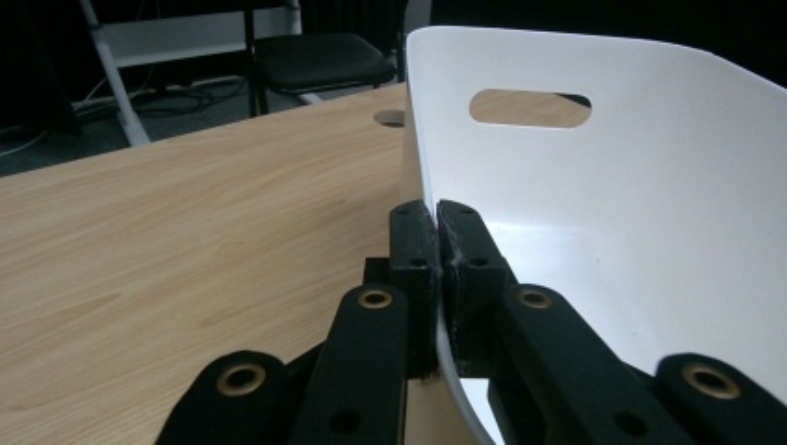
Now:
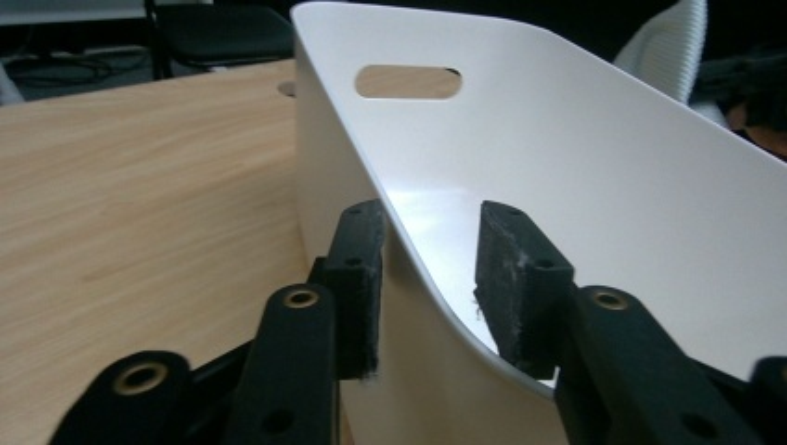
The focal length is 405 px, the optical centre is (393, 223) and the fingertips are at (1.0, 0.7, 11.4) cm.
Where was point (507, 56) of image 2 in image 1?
[652, 81]
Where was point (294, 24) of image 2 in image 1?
[405, 49]
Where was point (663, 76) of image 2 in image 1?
out of view
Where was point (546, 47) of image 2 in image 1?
[703, 71]
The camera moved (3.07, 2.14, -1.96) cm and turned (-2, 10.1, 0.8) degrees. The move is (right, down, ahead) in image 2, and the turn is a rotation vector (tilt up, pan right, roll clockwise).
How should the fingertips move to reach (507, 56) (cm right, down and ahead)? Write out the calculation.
Same point in image 1: (652, 81)
Lens distortion: small
Corrected for the turn = (652, 81) rotated by (2, -10.1, -0.8) degrees = (561, 75)
Disparity in x = 561 - 507 = 54 px
Pixels from centre = 561 - 393 = 168 px
Depth = (focal length · move right - pixels from centre · move ahead) / disparity = (405 · 3.07 - 168 · (-1.96)) / 54 = (1243.35 - (-329.28)) / 54 = 1572.63 / 54 = 29.1 cm
Right of the camera = (x - centre x) · depth / focal length = (507 - 393) · 29.1 / 405 = 8.2 cm
Down from the camera = (y - centre y) · depth / focal length = (56 - 223) · 29.1 / 405 = -12.0 cm
Offset = (right, down, depth) - fingertips = (8.2, -12.0, 29.1) - (1.0, 0.7, 11.4) = (7.2, -12.7, 17.7) cm
Would the fingertips close on that exact spot? no
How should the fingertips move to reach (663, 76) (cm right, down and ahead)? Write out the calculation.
Same point in image 1: out of view, so can't triangulate
Depth by eye ≈ 26.3 cm
Right of the camera ≈ 17.8 cm
Down from the camera ≈ -9.6 cm
Offset = (right, down, depth) - fingertips = (17.8, -9.6, 26.3) - (1.0, 0.7, 11.4) = (16.8, -10.3, 14.9) cm
Would the fingertips close on that exact spot? no
